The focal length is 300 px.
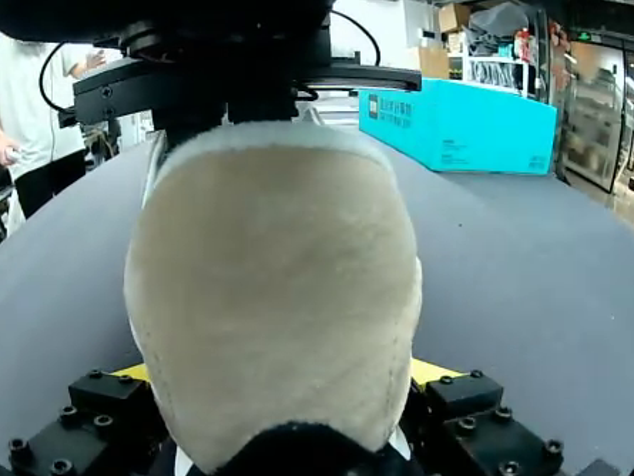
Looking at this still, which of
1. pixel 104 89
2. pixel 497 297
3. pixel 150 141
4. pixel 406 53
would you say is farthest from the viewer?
pixel 406 53

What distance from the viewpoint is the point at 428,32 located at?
394.7cm

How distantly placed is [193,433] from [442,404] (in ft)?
0.208

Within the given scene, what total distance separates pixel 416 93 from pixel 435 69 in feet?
8.180

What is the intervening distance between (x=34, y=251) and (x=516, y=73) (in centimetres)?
377.2

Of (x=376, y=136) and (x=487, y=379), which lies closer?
(x=487, y=379)

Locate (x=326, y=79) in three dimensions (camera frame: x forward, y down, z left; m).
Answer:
(0.092, -0.054, -0.004)

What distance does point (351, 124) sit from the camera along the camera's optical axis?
0.803 metres

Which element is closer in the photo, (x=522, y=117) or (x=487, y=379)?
(x=487, y=379)

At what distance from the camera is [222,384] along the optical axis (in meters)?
0.054

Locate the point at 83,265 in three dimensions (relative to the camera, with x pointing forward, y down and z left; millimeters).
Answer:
(213, 24, 213)

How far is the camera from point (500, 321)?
0.162 meters

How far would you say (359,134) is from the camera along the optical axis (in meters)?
0.652

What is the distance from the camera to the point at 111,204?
0.342m

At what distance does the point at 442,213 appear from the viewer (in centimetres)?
29.7

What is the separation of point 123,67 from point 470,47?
14.018 ft

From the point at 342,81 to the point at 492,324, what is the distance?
161mm

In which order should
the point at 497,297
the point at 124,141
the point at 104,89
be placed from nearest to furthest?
the point at 104,89, the point at 497,297, the point at 124,141

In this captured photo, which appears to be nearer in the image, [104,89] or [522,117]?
[104,89]

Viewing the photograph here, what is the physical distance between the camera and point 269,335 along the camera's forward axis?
0.054m

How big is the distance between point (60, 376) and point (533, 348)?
284 millimetres

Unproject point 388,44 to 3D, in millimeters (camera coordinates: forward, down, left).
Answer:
(4028, -3111, -1222)

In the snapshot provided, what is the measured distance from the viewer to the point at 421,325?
6.45 inches
